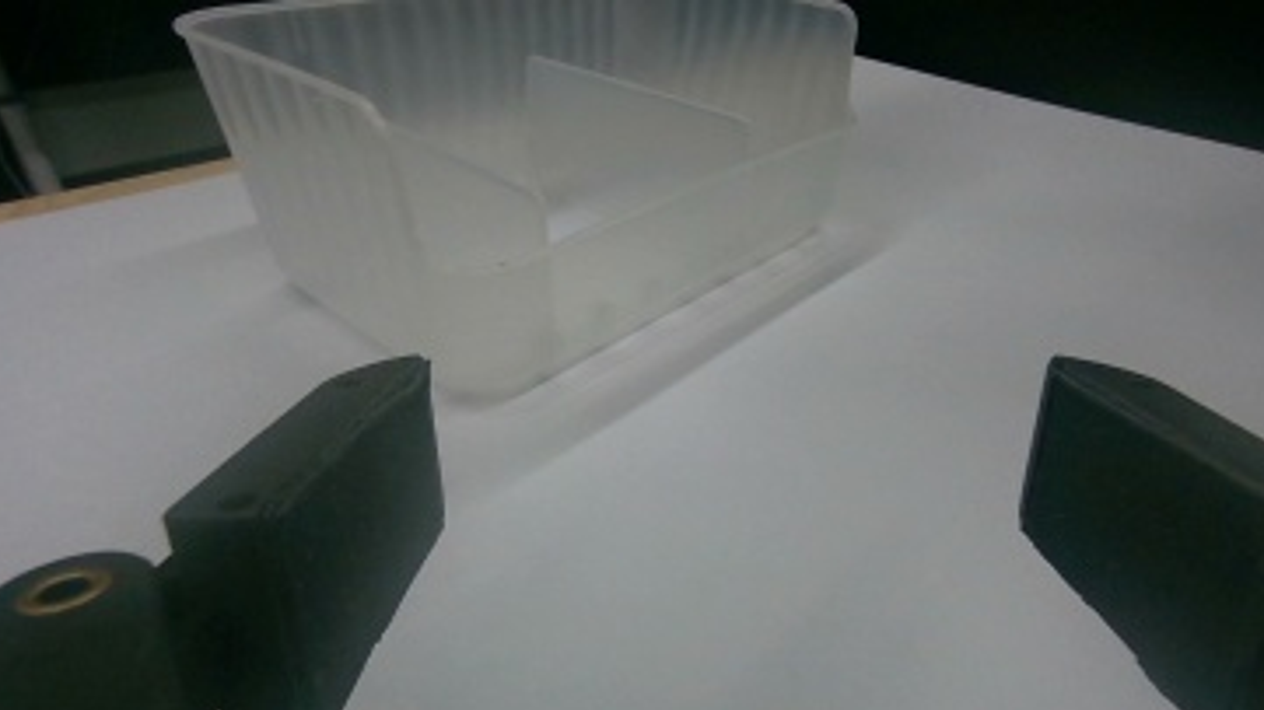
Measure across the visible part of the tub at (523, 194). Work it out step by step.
Real span ≈ 23.8 cm
Edge pixels: (253, 201), (828, 201)
Span in pixels = 828 - 253 = 575 px
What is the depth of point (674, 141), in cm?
32.5
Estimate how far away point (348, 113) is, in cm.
20.5
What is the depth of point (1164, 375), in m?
0.29
